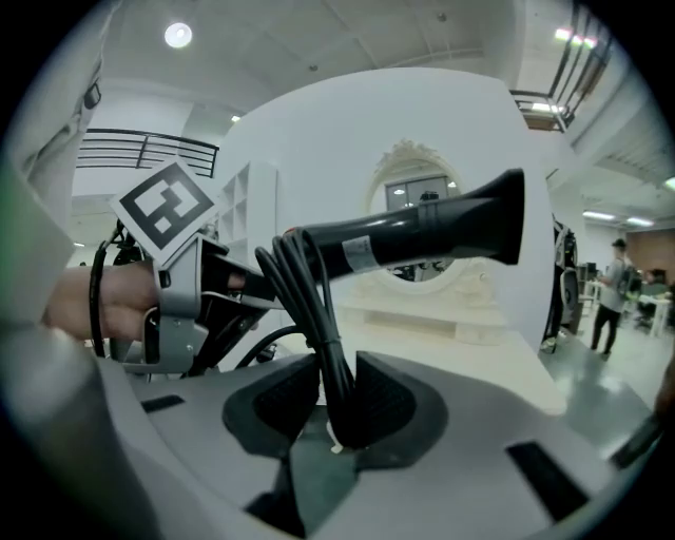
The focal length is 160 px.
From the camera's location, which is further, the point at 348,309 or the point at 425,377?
the point at 348,309

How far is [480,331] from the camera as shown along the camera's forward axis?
0.418m

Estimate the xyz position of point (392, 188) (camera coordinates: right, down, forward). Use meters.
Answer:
(0.262, -0.411, 0.705)

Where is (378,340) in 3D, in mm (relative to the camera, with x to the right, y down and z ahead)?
(145, 256, 562)

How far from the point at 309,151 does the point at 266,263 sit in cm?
125.2

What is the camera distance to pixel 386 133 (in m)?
0.653

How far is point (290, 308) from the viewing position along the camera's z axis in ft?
0.348

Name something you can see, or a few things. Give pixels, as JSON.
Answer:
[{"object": "bundled black power cord", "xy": [317, 300]}]

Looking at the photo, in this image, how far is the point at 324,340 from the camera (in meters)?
0.101

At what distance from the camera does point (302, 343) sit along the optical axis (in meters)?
0.581

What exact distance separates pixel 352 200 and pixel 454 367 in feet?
2.750

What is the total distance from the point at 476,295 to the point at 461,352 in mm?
249

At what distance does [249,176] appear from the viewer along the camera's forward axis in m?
1.057

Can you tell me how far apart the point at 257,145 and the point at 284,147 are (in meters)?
0.627

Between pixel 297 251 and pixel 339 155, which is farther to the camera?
pixel 339 155

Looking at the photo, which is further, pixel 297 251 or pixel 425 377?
pixel 297 251

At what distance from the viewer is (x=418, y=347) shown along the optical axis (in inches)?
19.04

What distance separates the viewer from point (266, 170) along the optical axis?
1155 millimetres
